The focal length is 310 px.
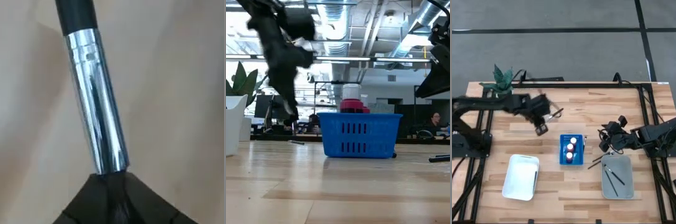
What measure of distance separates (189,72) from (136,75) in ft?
0.12

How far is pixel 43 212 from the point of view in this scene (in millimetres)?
188

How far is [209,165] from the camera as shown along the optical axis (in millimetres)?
207

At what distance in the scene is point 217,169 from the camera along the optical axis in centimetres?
20.8

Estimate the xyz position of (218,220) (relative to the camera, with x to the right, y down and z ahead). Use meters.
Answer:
(0.071, 0.073, 0.206)

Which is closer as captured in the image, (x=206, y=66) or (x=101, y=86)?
(x=101, y=86)

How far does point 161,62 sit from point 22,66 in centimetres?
9.0

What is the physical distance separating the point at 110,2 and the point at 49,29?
1.69 inches

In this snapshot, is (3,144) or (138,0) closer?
(3,144)

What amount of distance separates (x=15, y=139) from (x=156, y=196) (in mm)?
126

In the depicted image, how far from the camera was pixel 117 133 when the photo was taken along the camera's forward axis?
3.80 inches

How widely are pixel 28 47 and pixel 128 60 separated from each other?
2.55 inches

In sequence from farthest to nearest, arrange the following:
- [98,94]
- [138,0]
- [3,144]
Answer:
[138,0]
[3,144]
[98,94]

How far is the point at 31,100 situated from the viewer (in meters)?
0.19

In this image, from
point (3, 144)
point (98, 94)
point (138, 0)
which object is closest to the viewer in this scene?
point (98, 94)

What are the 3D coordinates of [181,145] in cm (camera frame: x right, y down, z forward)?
(4.5, 2.2, 20.5)

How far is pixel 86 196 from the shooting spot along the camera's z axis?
8.3 cm

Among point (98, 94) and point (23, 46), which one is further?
point (23, 46)

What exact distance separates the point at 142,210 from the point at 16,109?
13.5 cm

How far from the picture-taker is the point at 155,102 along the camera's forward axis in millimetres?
204

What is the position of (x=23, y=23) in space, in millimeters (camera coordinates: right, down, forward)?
(-56, -56, 194)

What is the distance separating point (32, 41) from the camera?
194 mm

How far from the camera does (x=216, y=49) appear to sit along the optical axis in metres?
0.21
